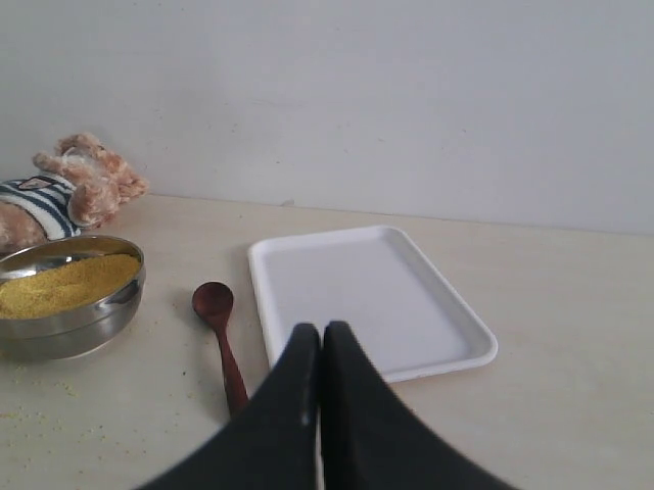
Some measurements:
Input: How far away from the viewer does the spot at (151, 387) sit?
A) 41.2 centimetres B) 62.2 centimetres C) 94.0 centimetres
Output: A
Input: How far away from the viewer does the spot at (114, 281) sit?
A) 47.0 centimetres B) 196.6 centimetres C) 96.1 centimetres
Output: A
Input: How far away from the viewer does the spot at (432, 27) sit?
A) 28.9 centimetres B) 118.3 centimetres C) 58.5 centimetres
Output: C
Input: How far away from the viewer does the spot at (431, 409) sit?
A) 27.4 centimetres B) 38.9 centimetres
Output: B
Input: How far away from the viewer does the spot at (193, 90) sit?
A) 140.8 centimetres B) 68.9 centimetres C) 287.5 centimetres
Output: B
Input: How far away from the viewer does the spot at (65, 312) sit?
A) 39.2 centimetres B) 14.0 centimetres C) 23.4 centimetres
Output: A
